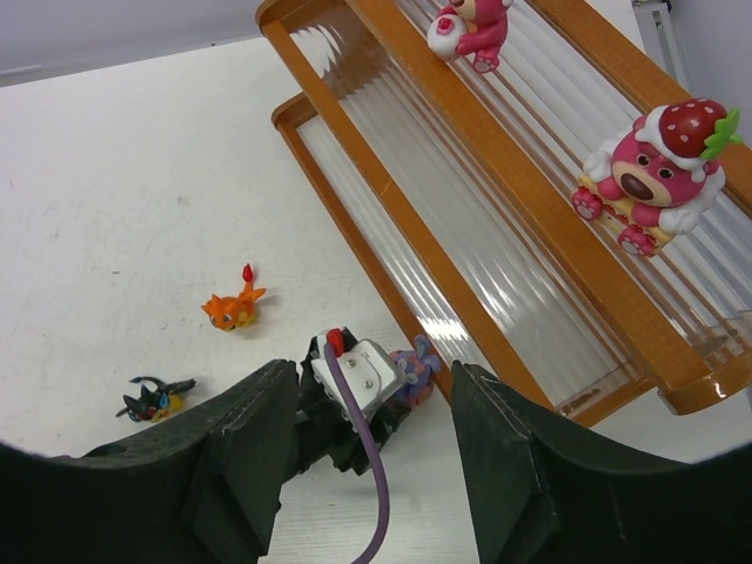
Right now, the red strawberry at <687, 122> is 0.13 meters from the gripper tips.
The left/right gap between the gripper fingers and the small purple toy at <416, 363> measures 0.05 meters to the right.
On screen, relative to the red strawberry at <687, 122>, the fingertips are lower.
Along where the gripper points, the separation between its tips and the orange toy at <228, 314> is 0.21 meters.
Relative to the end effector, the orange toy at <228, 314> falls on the left.
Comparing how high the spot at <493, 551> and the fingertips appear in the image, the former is lower.
